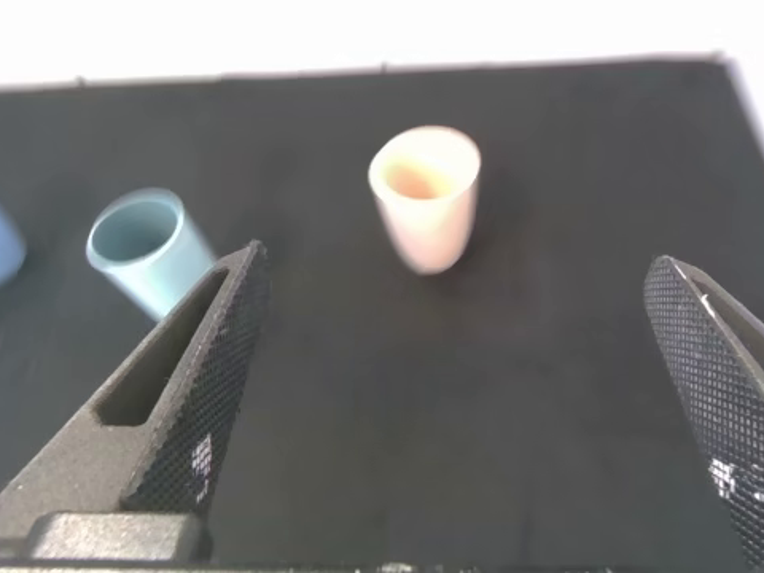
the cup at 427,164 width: 0.077 meters
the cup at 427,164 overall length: 0.121 meters
